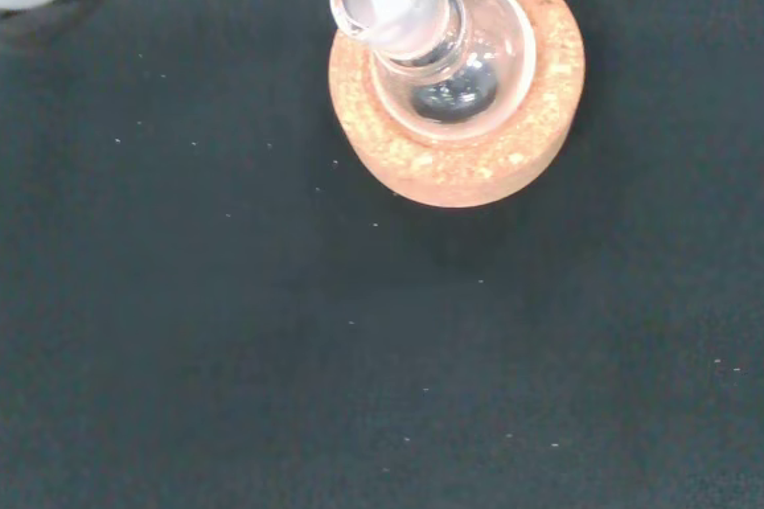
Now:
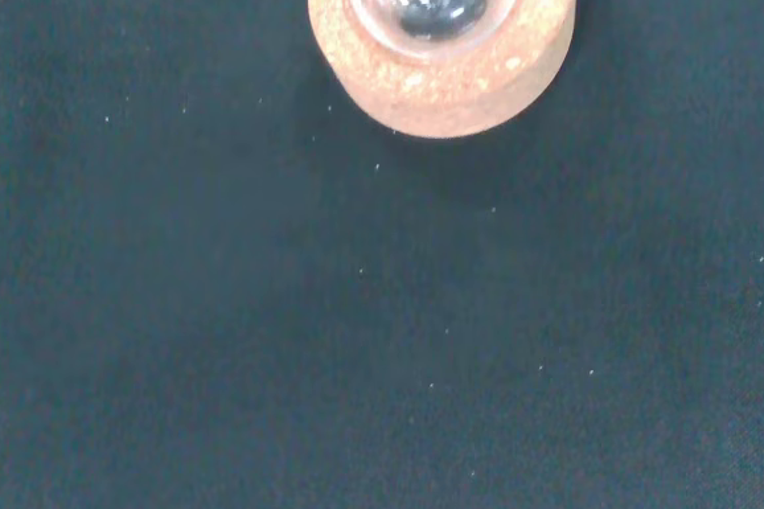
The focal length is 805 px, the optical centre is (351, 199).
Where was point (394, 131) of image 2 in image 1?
[396, 194]
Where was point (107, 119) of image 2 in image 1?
[119, 144]
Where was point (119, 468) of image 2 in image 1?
[108, 485]
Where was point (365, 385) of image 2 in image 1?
[347, 433]
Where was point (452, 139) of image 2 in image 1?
[451, 209]
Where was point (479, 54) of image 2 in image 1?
[486, 144]
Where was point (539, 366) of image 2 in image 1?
[509, 434]
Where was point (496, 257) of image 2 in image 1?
[480, 326]
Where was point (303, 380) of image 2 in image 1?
[289, 421]
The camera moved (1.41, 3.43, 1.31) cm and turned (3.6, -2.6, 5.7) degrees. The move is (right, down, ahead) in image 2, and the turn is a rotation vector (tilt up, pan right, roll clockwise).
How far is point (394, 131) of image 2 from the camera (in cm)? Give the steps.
Match in image 1: (396, 194)
Lens distortion: small
Corrected for the turn = (396, 194) rotated by (-3.6, 2.6, -5.7) degrees = (435, 238)
Disparity in y = 238 - 131 = 107 px
Pixels from centre = 238 - 199 = 39 px
Depth = (focal length * move down - pixels from centre * move ahead) / disparity = (805 * 3.43 - 39 * 1.31) / 107 = (2761.15 - 51.09) / 107 = 2710.06 / 107 = 25.3 cm
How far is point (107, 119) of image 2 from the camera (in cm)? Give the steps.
Match in image 1: (119, 144)
Lens distortion: small
Corrected for the turn = (119, 144) rotated by (-3.6, 2.6, -5.7) degrees = (157, 216)
Disparity in y = 216 - 119 = 97 px
Pixels from centre = 216 - 199 = 17 px
Depth = (focal length * move down - pixels from centre * move ahead) / disparity = (805 * 3.43 - 17 * 1.31) / 97 = (2761.15 - 22.27) / 97 = 2738.88 / 97 = 28.2 cm
